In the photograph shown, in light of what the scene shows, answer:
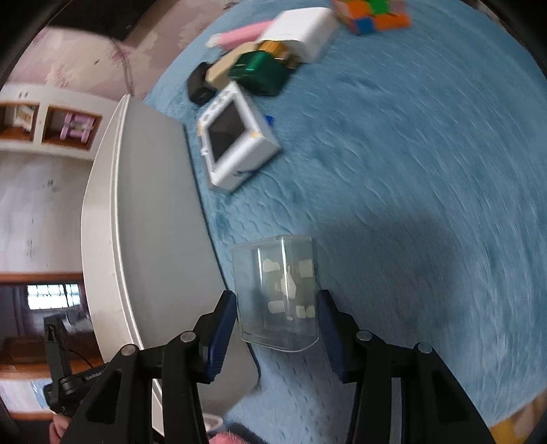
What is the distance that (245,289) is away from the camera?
5.27 inches

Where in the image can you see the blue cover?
(410,191)

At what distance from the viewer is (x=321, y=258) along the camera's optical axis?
0.116 meters

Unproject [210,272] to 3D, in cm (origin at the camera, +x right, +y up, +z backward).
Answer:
(-4.9, -2.3, -14.9)

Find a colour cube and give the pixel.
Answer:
(372, 13)

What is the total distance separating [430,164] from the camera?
83 mm

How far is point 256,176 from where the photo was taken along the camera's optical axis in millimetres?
142

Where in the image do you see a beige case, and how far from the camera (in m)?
(222, 68), 0.136 m

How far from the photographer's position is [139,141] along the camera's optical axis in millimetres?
136

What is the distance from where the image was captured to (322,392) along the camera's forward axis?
11.0 cm

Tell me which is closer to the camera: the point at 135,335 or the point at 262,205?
the point at 135,335

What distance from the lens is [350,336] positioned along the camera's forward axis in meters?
0.075

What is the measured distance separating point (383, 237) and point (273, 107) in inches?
4.75

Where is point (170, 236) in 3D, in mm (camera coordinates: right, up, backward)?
(-73, 4, -132)

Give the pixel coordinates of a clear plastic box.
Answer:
[278, 307]

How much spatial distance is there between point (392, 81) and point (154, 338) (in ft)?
0.675

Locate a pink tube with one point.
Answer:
[239, 34]

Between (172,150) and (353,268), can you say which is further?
(172,150)

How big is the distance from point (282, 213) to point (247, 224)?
0.029 metres

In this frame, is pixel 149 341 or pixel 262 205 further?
pixel 262 205

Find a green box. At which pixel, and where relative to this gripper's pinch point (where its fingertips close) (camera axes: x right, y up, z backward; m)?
[261, 71], offset (-0.011, 0.148, 0.025)

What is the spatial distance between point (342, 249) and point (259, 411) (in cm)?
15.1

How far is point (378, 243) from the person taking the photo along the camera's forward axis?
9.9 cm
